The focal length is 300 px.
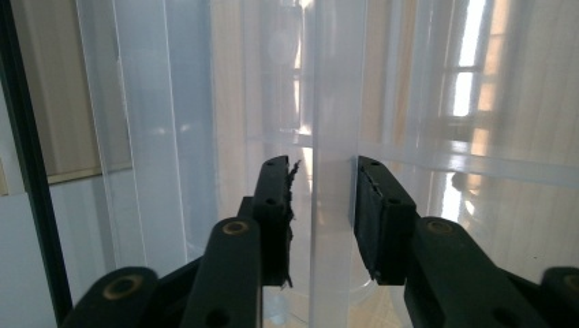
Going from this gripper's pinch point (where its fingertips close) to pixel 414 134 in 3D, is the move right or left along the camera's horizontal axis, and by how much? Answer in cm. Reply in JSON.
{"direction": "right", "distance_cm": 9.6}

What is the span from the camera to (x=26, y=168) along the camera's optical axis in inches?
29.11

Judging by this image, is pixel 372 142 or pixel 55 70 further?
pixel 55 70

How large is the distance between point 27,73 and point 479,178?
127.7 centimetres

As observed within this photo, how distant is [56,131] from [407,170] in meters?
1.21

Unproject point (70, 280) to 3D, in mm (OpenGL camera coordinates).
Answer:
(-842, -449, -1127)

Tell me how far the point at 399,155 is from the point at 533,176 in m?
0.09

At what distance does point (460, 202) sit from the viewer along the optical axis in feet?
0.78

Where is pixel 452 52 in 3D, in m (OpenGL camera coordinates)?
(0.122, 0.084, -0.222)

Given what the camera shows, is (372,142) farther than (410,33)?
Yes

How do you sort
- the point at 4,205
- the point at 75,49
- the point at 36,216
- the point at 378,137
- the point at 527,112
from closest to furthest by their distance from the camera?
the point at 527,112, the point at 378,137, the point at 36,216, the point at 4,205, the point at 75,49

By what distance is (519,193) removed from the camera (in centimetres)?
21.2

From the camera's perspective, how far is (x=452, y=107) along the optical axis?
0.750 ft

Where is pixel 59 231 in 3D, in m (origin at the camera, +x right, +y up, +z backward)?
(-0.843, -0.249, -1.075)

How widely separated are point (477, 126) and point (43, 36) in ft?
4.20

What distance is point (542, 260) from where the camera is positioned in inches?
8.32

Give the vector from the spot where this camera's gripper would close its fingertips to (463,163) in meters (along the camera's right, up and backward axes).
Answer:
(0.127, 0.008, -0.118)

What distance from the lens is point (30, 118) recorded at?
732 millimetres

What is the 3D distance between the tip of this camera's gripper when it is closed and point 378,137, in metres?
0.17

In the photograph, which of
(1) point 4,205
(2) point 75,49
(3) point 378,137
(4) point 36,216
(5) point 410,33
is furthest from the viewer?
(2) point 75,49

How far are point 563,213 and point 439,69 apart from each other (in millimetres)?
131

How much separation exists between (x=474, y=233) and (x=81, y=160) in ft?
4.19

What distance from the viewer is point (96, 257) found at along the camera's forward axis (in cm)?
118.0

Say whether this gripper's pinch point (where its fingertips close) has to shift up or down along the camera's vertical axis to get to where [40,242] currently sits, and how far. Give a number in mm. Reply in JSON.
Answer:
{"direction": "down", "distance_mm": 205}

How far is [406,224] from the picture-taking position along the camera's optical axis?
7.5 centimetres

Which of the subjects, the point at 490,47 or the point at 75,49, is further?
the point at 75,49

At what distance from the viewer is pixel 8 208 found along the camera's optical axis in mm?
957
